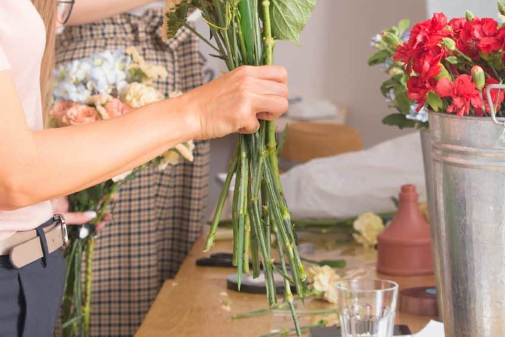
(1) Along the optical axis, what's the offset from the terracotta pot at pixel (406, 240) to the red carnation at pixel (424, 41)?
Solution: Around -0.58 meters.
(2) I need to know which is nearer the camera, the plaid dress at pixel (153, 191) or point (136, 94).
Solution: Point (136, 94).
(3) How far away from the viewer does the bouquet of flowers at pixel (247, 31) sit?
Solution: Around 1.42 meters.
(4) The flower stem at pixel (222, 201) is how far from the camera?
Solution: Around 1.45 meters.
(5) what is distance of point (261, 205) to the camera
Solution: Around 1.45 meters.
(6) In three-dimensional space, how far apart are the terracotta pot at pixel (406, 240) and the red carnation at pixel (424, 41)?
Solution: Around 0.64 meters.
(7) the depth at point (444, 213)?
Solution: Around 1.32 meters.
